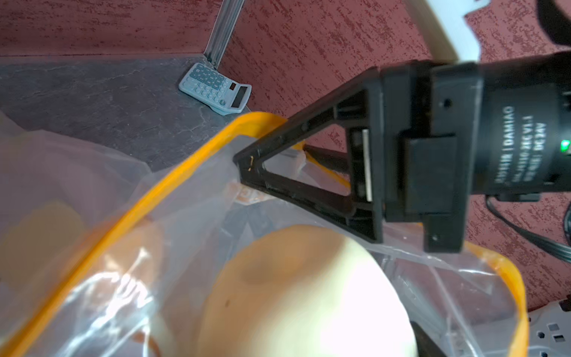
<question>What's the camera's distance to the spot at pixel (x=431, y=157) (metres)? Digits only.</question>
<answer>0.097</answer>
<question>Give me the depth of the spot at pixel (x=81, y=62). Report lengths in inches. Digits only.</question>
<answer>20.0</answer>
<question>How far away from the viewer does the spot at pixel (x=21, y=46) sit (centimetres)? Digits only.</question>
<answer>45.8</answer>
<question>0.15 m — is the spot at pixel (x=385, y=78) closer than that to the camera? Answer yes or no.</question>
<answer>yes</answer>
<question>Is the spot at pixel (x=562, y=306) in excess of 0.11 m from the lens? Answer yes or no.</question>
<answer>yes</answer>
